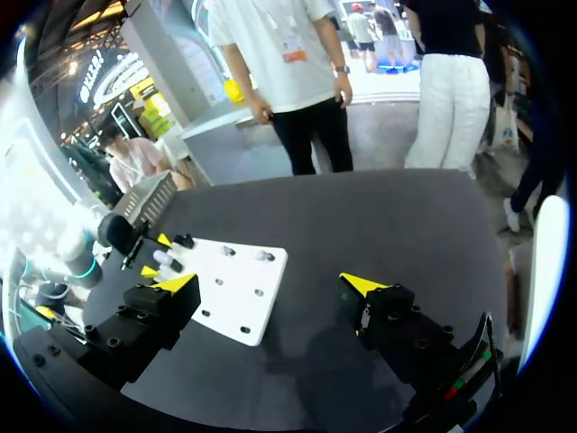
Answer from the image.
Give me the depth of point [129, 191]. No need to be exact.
About 68 centimetres
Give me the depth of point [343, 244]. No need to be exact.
About 28 centimetres
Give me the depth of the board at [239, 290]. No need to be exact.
About 28 centimetres
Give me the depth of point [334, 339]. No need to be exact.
About 19 centimetres
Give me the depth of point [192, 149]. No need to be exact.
About 156 centimetres
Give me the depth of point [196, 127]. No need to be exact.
About 129 centimetres
